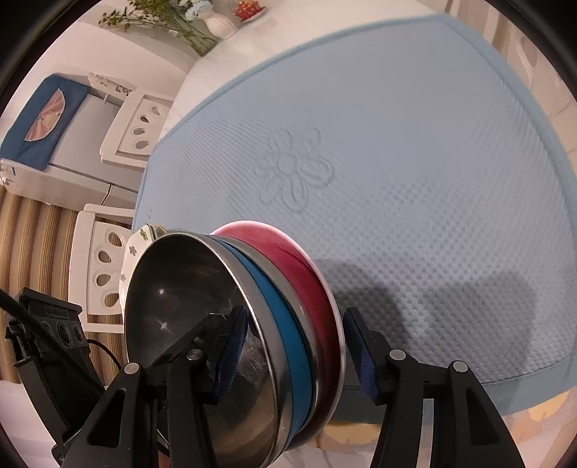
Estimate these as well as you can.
How far are pixel column 153, row 351 and pixel column 392, row 171 from each other? [centimeters] Leave out the unit. 25.6
For pixel column 186, row 110 and pixel column 392, row 171, which is farther from the camera? pixel column 186, row 110
Quick one: how much further out is pixel column 171, row 144 than pixel column 241, row 174? [centimeters] Leave out the unit. 14.7
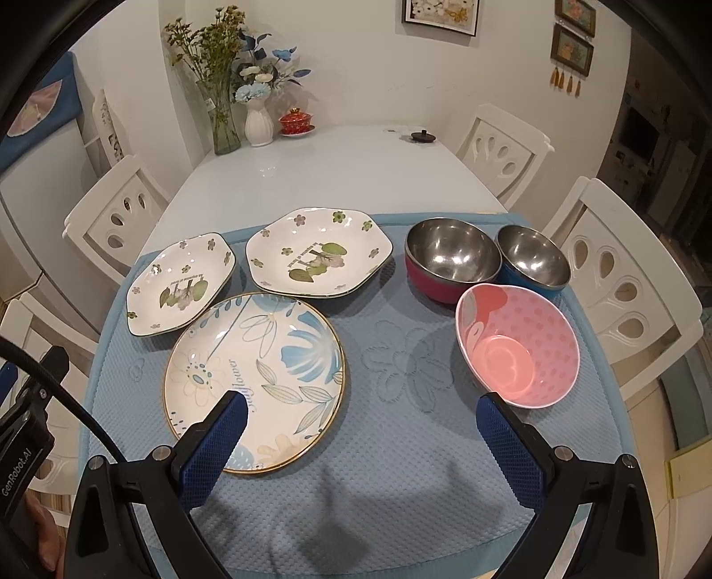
How far are pixel column 235, row 245 and pixel column 476, row 171 from each other? [centimeters] Leave out the unit. 69.4
For pixel column 592, row 273 and pixel column 446, row 416, which is farther from the camera? pixel column 592, row 273
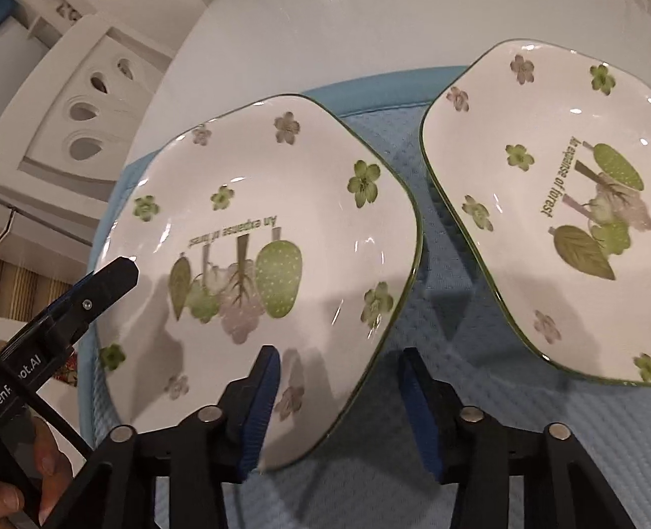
How far are pixel column 158, row 46 and pixel column 431, row 388 from each other? [centimeters] Leave out the unit. 61.1
For pixel column 166, row 422 and pixel column 431, row 388, which is farther from the camera? pixel column 166, row 422
